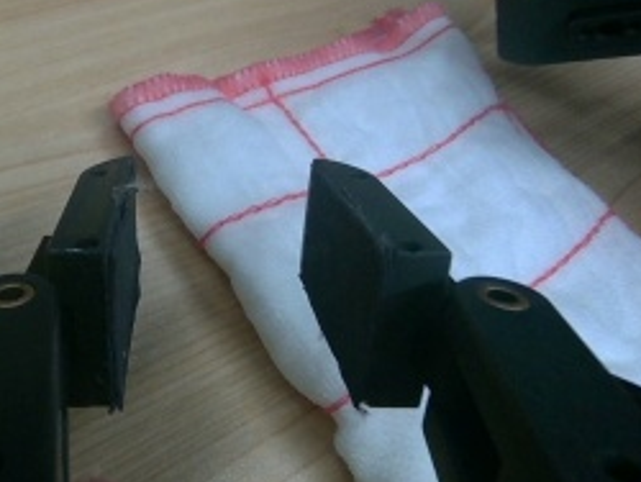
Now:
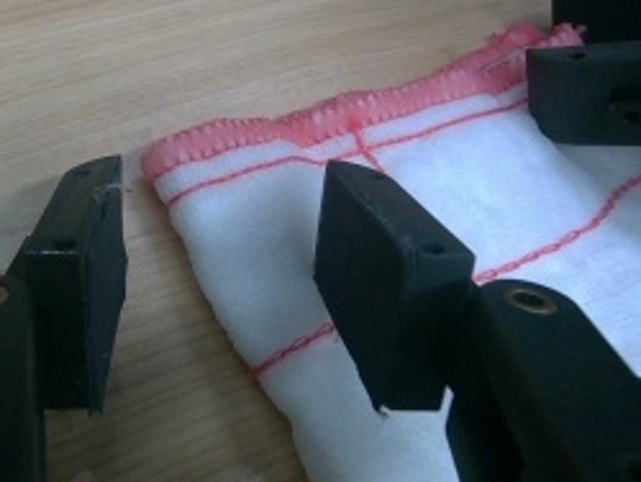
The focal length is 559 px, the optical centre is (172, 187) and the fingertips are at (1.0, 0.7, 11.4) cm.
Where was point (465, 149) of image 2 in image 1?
[348, 93]
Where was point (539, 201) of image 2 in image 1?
[408, 125]
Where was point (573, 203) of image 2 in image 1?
[435, 124]
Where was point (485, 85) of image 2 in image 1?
[365, 48]
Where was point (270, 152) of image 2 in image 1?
[205, 95]
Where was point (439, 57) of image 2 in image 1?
[329, 35]
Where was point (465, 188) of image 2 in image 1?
[348, 120]
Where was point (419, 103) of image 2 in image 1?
[312, 65]
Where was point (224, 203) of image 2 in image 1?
[175, 130]
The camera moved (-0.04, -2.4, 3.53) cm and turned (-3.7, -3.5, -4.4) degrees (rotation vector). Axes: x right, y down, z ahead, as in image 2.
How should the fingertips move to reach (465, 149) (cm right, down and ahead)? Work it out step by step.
In image 1: (348, 93)
Lens distortion: small
Corrected for the turn = (348, 93) rotated by (3.7, 3.5, 4.4) degrees = (397, 69)
Shift in y = 69 − 149 = -80 px
Pixels from centre = 69 − 187 = -118 px
Depth = (focal length × move down − pixels from centre × move ahead) / shift = (559 × (-2.4) − (-118) × 3.53) / (-80) = (-1341.6 − (-416.54)) / (-80) = -925.06 / (-80) = 11.6 cm
Right of the camera = (x − centre x) × depth / focal length = (465 − 172) × 11.6 / 559 = 6.1 cm
Down from the camera = (y − centre y) × depth / focal length = (149 − 187) × 11.6 / 559 = -0.8 cm
From the fingertips = (right, down, depth) − fingertips = (6.1, -0.8, 11.6) − (1.0, 0.7, 11.4) = (5.1, -1.5, 0.2) cm
Between the fingers? no
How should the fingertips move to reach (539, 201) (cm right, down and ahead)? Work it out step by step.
In image 1: (408, 125)
Lens distortion: small
Corrected for the turn = (408, 125) rotated by (3.7, 3.5, 4.4) degrees = (457, 106)
Shift in y = 106 − 201 = -95 px
Pixels from centre = 106 − 187 = -81 px
Depth = (focal length × move down − pixels from centre × move ahead) / shift = (559 × (-2.4) − (-81) × 3.53) / (-95) = (-1341.6 − (-285.93)) / (-95) = -1055.67 / (-95) = 11.1 cm
Right of the camera = (x − centre x) × depth / focal length = (539 − 172) × 11.1 / 559 = 7.3 cm
Down from the camera = (y − centre y) × depth / focal length = (201 − 187) × 11.1 / 559 = 0.3 cm
From the fingertips = (right, down, depth) − fingertips = (7.3, 0.3, 11.1) − (1.0, 0.7, 11.4) = (6.3, -0.4, -0.3) cm
Between the fingers? no
